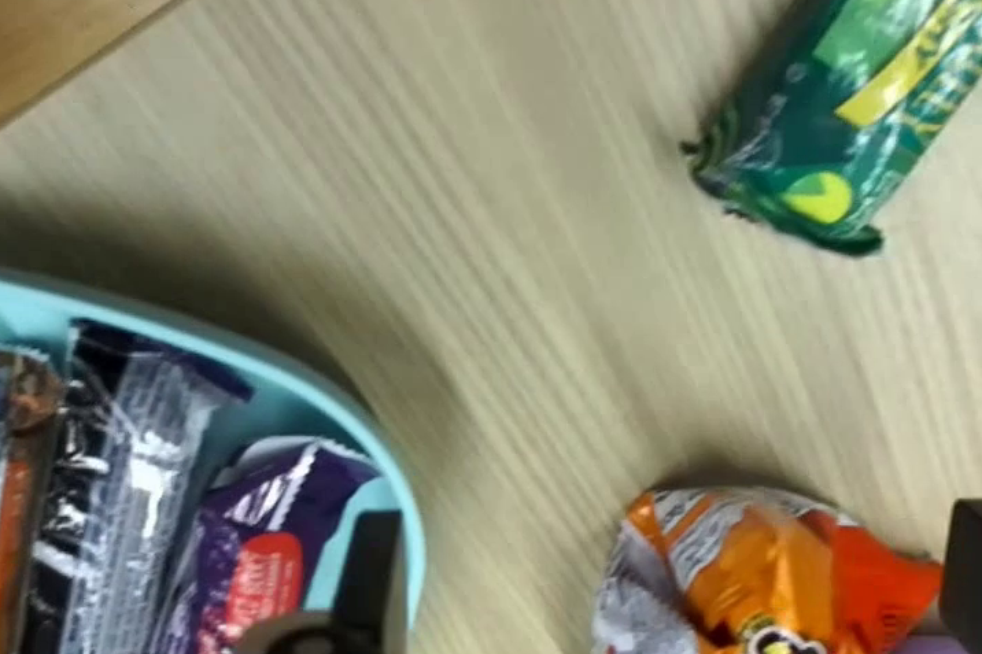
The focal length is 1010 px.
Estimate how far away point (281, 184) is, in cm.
24.6
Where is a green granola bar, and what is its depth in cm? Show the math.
Pixel: (835, 115)
Endpoints: (798, 12), (950, 113)
Size in the image = sqrt((950 - 798)**2 + (113 - 12)**2) = 182 px
Actual size ~ 3.9 cm
Depth = focal length * actual size / size in the image = 1010 * 3.9 / 182 = 21.6 cm
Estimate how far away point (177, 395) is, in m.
0.258
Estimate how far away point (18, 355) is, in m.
0.254
